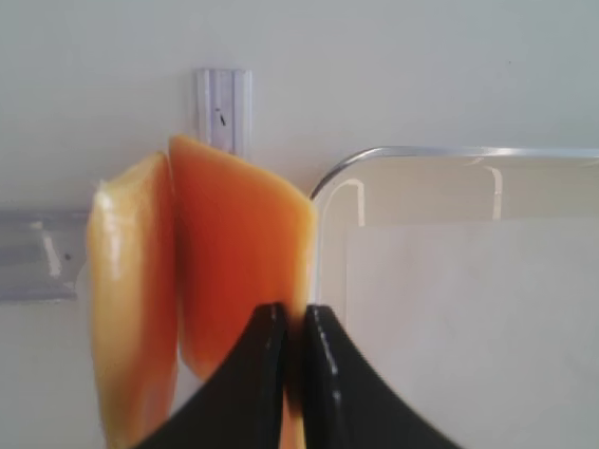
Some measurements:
viewer distance to the spot at pixel (419, 49): 18.4cm
the spot at pixel (336, 88) distance from lens: 18.6cm
which nearer the spot at pixel (399, 310) vs the spot at pixel (185, 92): The spot at pixel (185, 92)
farther from viewpoint the spot at pixel (138, 146) vs the spot at pixel (449, 330): The spot at pixel (449, 330)
